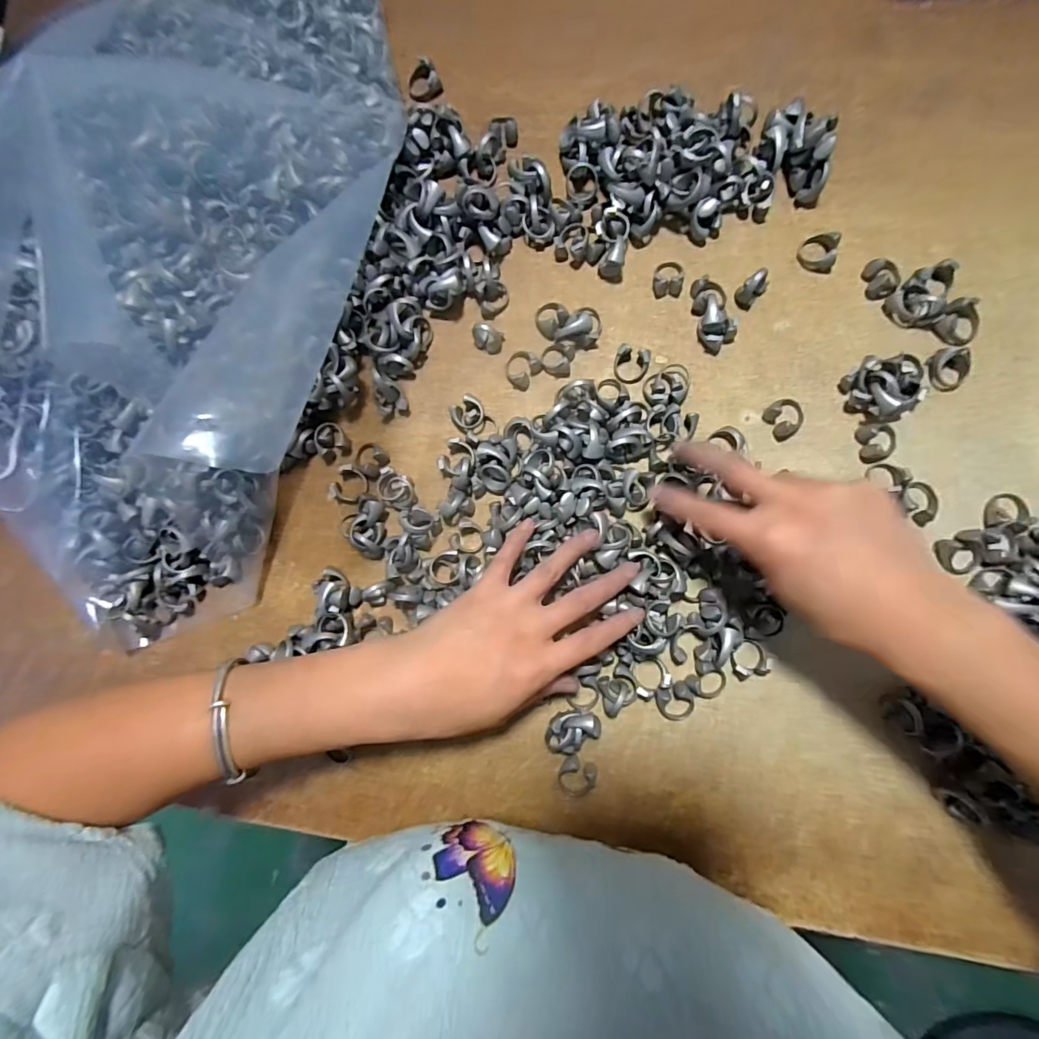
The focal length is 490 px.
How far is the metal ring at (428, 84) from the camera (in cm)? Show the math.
Opposite edges: (424, 58), (424, 103)
Actual span ~ 3.4 cm
Apparent span = 103 - 58 = 45 px
Distance = focal length * actual span / apparent span = 490 * 3.4 / 45 = 37.0 cm
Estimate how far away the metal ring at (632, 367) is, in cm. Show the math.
Opposite edges: (627, 345), (627, 385)
Actual span ~ 2.7 cm
Apparent span = 385 - 345 = 40 px
Distance = focal length * actual span / apparent span = 490 * 2.7 / 40 = 33.1 cm
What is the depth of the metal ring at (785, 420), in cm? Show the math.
Opposite edges: (766, 424), (799, 403)
Actual span ~ 2.6 cm
Apparent span = sqrt((799 - 766)**2 + (424 - 403)**2) = 39 px
Distance = focal length * actual span / apparent span = 490 * 2.6 / 39 = 32.7 cm
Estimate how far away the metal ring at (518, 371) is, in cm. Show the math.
Opposite edges: (523, 350), (520, 391)
Actual span ~ 2.9 cm
Apparent span = sqrt((523 - 520)**2 + (391 - 350)**2) = 41 px
Distance = focal length * actual span / apparent span = 490 * 2.9 / 41 = 34.7 cm
